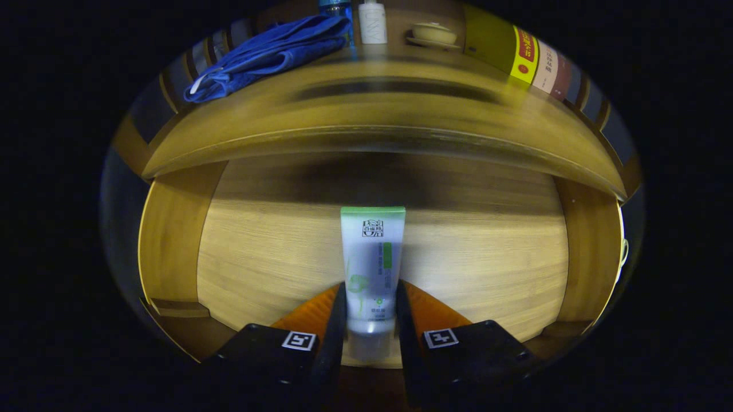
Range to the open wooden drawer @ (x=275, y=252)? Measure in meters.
0.167 m.
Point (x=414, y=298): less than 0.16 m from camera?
Yes.
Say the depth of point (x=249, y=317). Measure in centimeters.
13.6 cm.
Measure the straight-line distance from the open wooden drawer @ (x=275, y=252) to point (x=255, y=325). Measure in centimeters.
11.4 cm.
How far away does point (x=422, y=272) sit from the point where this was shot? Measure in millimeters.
150 mm.
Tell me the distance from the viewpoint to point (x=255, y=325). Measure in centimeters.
6.2 cm.
